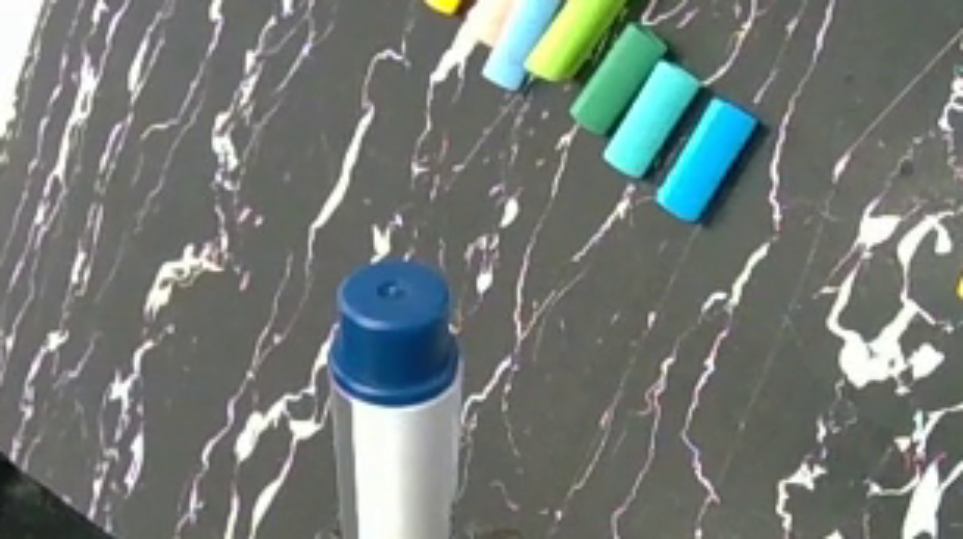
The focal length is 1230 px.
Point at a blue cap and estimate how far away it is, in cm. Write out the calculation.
Position in the image: (397, 344)
Edges: (394, 260), (394, 406)
Apparent span = 406 − 260 = 146 px
Physical span ≈ 1.2 cm
Depth = focal length × physical span ÷ apparent span = 1230 × 1.2 ÷ 146 = 10.1 cm
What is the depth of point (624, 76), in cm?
33.3
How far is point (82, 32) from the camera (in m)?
0.64
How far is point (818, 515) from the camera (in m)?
0.28
